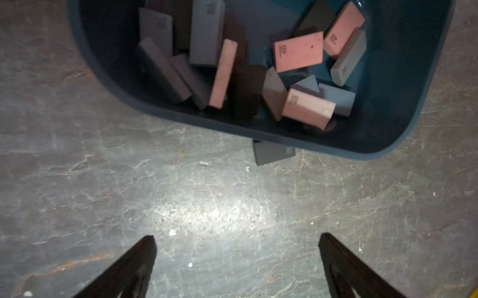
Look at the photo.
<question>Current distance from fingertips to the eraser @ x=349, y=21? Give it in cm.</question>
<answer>21.7</answer>
